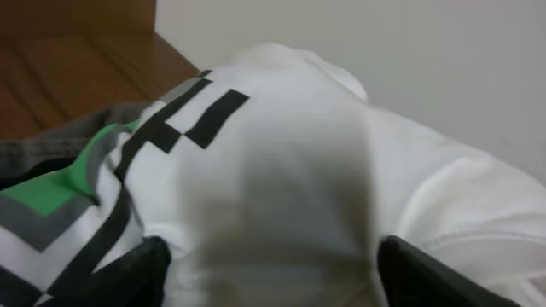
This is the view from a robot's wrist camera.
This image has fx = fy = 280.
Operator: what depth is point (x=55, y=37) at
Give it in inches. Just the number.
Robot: 10.2
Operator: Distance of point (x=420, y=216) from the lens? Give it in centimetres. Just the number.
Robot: 9.1
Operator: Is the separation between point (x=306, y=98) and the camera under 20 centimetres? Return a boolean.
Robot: True
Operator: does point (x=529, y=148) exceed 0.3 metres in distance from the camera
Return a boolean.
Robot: False
